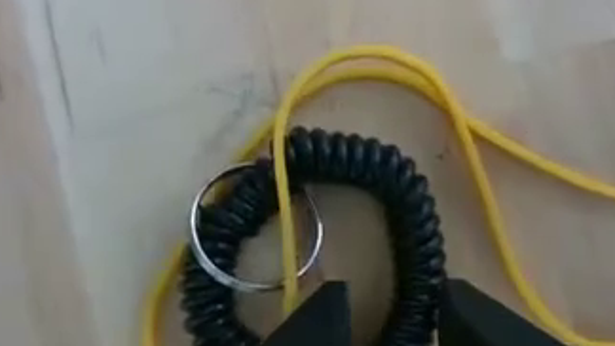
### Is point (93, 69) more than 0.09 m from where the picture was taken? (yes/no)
Yes.

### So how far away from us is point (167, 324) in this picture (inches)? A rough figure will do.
About 5 in.

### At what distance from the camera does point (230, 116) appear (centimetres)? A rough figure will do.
About 12 cm.

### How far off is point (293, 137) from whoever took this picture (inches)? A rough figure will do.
About 4 in.

